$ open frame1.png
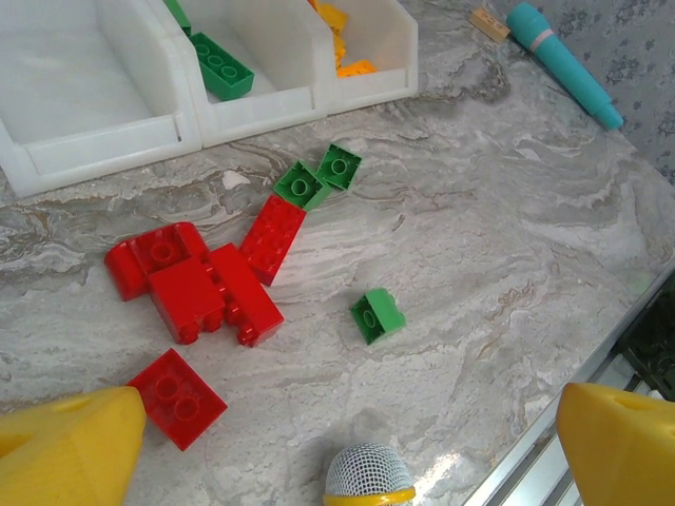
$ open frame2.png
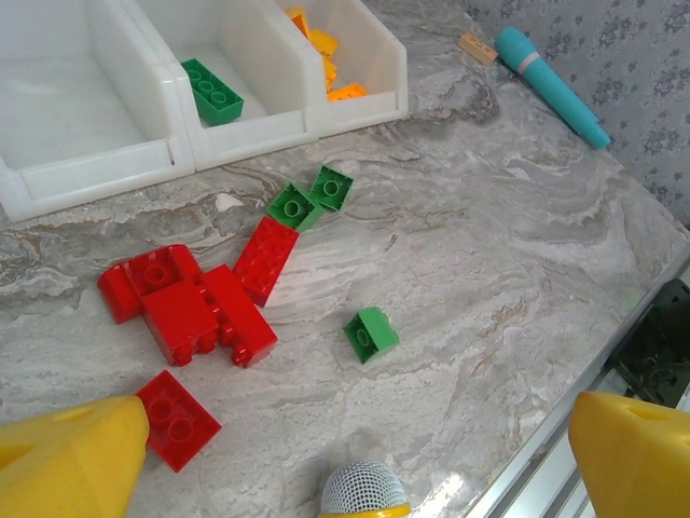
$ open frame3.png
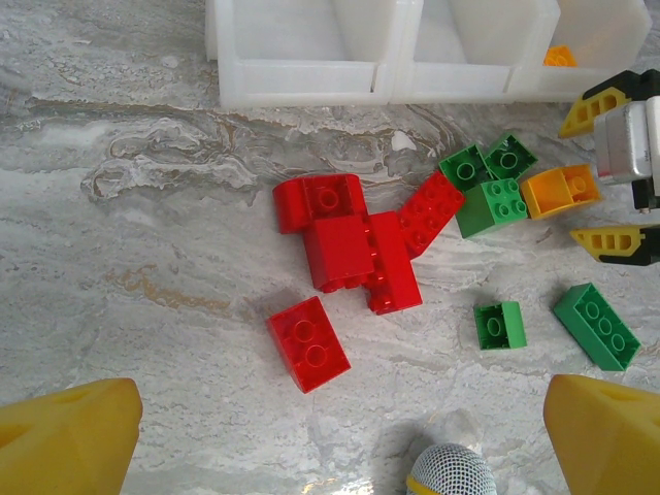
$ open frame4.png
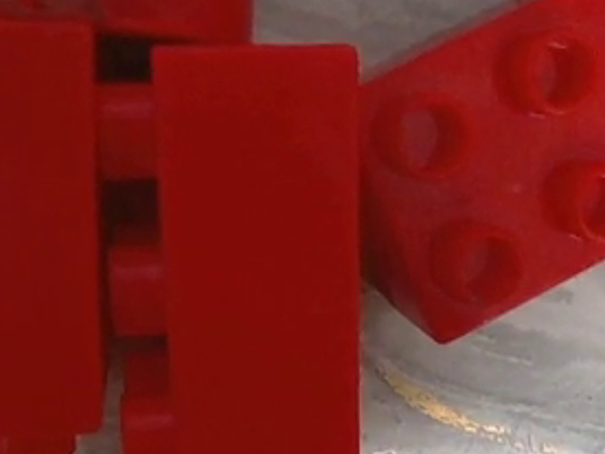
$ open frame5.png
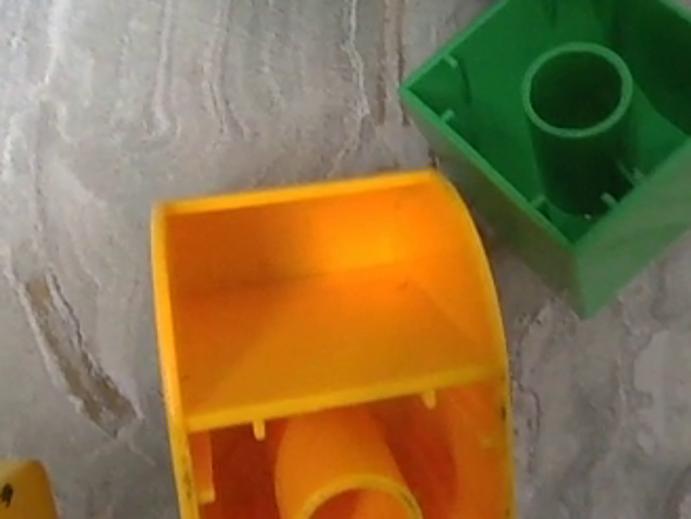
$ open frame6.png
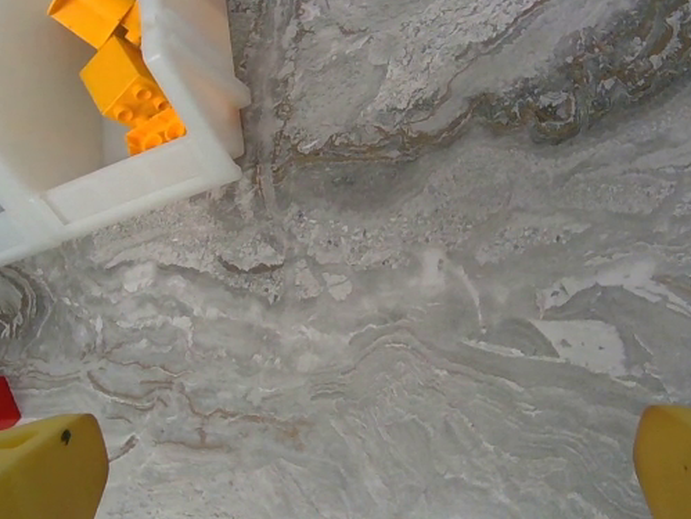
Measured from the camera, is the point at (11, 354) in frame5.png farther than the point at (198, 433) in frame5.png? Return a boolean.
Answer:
true
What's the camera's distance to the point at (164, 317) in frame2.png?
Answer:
252 millimetres
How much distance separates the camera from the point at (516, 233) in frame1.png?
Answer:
426 millimetres
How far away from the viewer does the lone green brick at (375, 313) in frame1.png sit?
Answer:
289 millimetres
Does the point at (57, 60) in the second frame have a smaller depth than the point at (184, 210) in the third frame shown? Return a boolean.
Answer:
false
